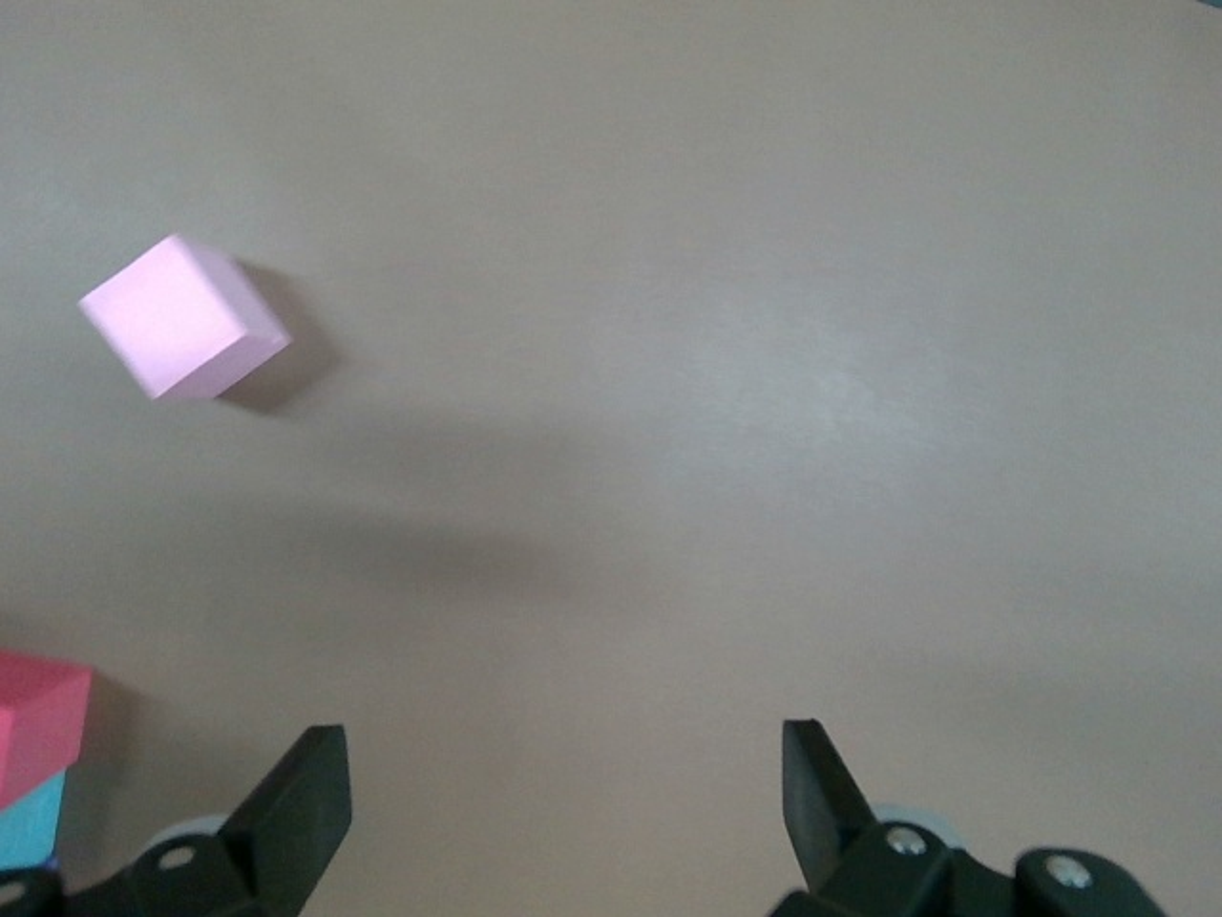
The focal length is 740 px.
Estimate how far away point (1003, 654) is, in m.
0.459
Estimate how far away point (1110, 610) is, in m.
0.458
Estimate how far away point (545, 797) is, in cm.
46.1
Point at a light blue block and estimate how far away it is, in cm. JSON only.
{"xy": [31, 820], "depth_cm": 43.3}
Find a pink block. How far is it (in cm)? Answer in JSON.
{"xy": [188, 325], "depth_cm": 37.8}
